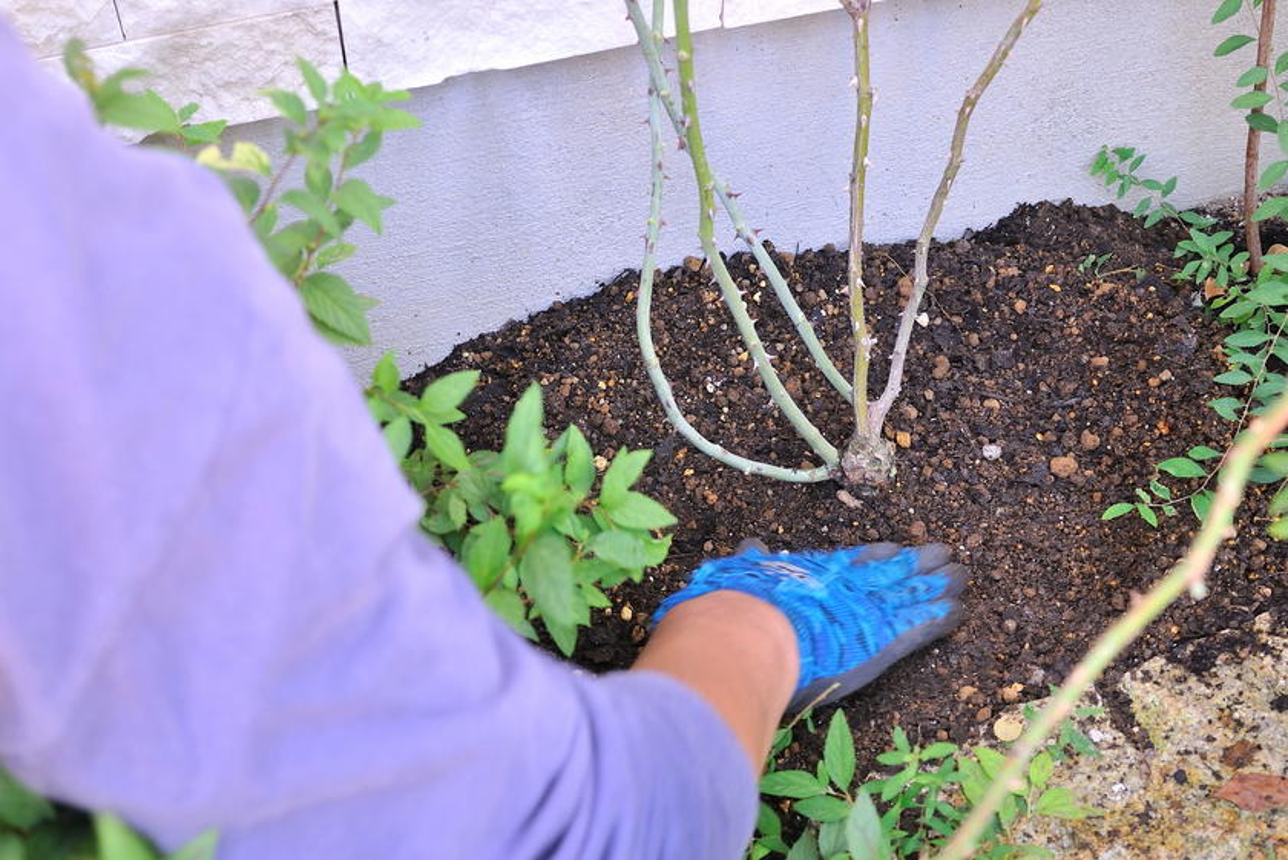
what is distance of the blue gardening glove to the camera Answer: 109.5cm
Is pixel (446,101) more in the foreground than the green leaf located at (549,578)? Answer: No
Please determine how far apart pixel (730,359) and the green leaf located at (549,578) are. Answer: 46.1cm
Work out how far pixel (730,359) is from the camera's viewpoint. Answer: 123.4cm
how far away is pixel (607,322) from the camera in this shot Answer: 125.8cm
